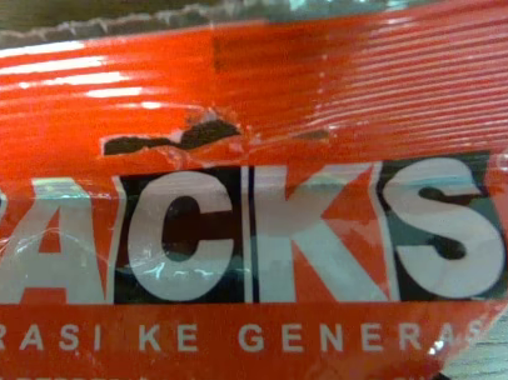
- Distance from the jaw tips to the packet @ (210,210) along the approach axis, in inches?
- 0.3 inches forward.
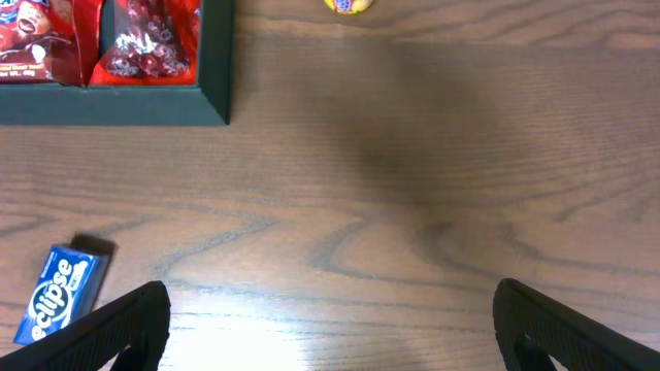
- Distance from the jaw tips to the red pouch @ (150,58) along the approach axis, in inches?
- 8.7 inches forward.
